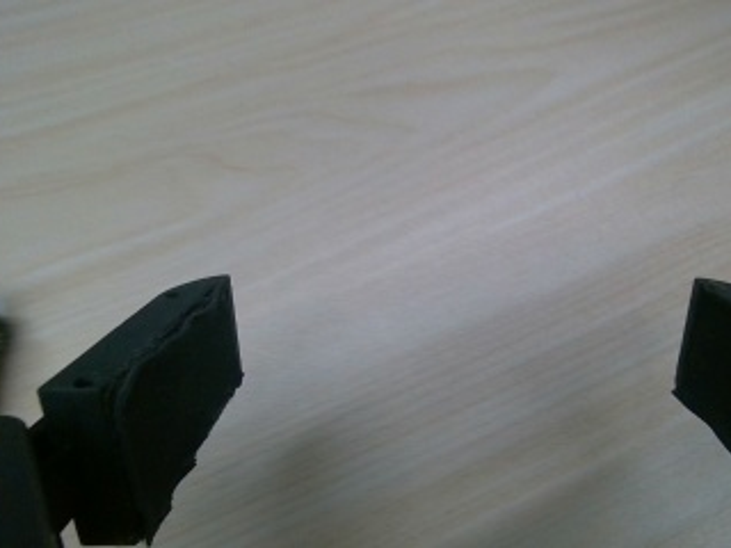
Input: Along the viewing direction, how far away is the spot at (437, 412)?
1. 117mm 2. 35mm 3. 213mm 4. 64mm
Output: 1. 117mm
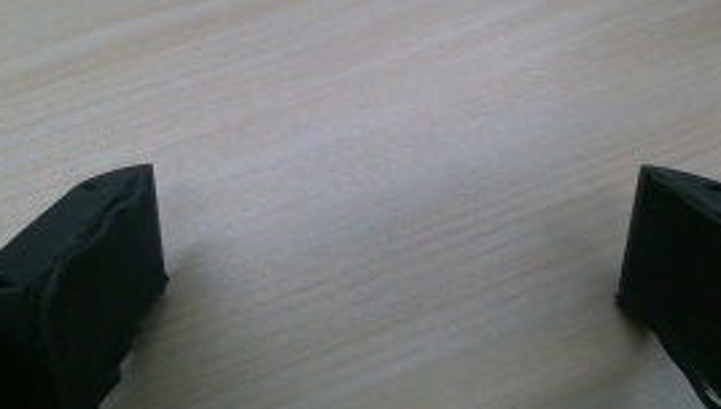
Input: Along the viewing direction, how far away is the spot at (135, 329)?
1. 88mm 2. 183mm 3. 380mm
Output: 1. 88mm
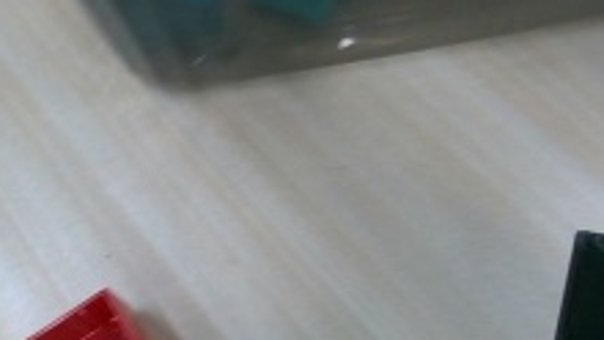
Input: Along the viewing direction, how far away is the spot at (555, 45)?
1. 189mm 2. 94mm
Output: 1. 189mm
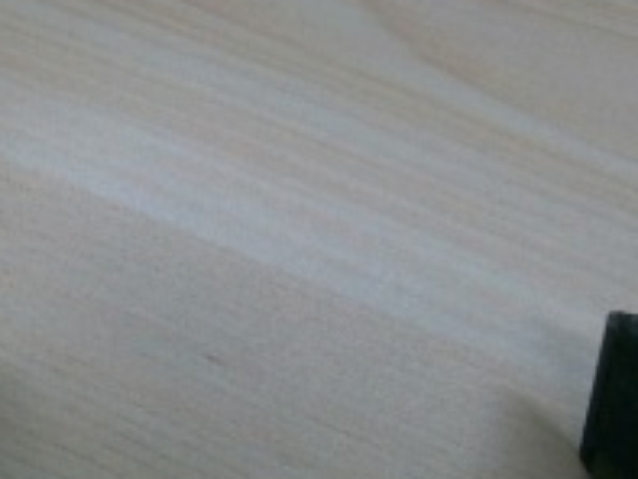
Input: Along the viewing direction, how far away is the spot at (195, 474)?
1. 161mm 2. 54mm 3. 93mm 4. 279mm
Output: 3. 93mm
